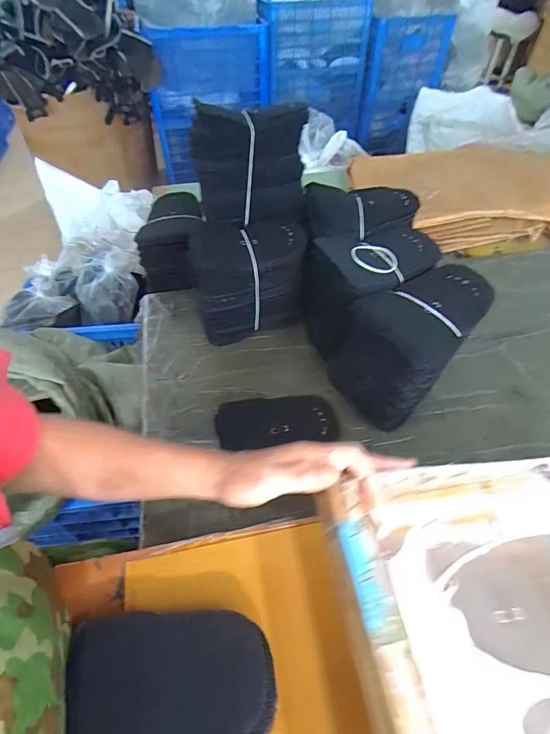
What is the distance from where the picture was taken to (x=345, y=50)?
211.5cm

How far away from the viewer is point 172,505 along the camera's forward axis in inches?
16.99

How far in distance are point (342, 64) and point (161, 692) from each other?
2.717 m

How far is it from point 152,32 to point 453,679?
2.405 metres

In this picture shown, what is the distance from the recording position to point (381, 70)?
218.5cm

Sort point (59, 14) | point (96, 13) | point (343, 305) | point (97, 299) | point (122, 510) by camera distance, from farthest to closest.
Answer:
point (96, 13), point (59, 14), point (97, 299), point (122, 510), point (343, 305)

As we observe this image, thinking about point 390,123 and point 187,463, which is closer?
point 187,463

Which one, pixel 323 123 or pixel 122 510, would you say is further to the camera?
pixel 323 123

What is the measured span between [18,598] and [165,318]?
0.451m

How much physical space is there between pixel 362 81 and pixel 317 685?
281.9 cm

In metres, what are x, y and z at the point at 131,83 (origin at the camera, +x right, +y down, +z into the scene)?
(-0.679, -1.344, 1.847)

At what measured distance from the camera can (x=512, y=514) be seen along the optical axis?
351mm

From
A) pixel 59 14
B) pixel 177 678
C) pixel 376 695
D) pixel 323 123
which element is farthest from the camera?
pixel 59 14

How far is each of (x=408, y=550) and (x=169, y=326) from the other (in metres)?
0.448

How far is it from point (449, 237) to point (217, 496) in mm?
679

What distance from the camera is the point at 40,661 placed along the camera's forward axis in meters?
0.204

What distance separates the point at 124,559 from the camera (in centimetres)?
35.9

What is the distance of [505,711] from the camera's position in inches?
9.82

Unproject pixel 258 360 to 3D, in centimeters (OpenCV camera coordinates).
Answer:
(-2.3, -0.9, 56.4)

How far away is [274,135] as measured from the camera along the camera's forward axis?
496 mm

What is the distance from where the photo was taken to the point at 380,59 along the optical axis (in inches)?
84.99

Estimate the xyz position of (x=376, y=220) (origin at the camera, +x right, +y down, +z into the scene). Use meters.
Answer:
(0.139, -0.200, 0.532)

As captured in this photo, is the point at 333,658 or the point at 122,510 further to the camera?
the point at 122,510
